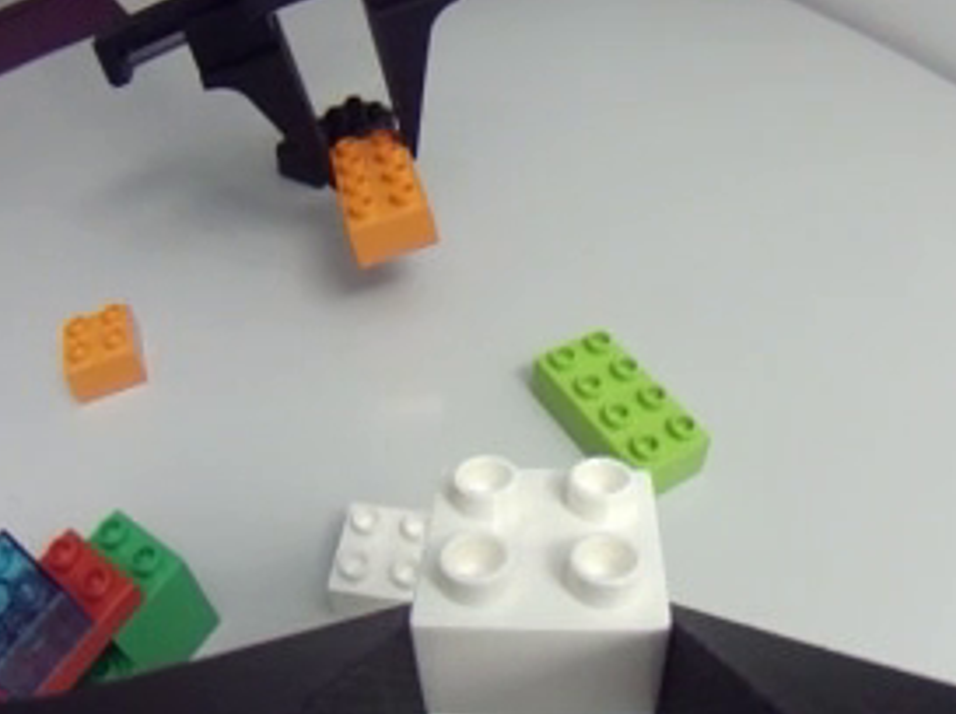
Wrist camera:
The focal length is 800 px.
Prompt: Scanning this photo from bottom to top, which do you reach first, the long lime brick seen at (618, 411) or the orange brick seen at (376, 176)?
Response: The long lime brick.

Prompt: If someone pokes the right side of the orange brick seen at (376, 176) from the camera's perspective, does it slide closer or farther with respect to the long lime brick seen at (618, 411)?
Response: Farther.

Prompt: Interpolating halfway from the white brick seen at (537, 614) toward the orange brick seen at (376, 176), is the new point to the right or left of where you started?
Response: Left.

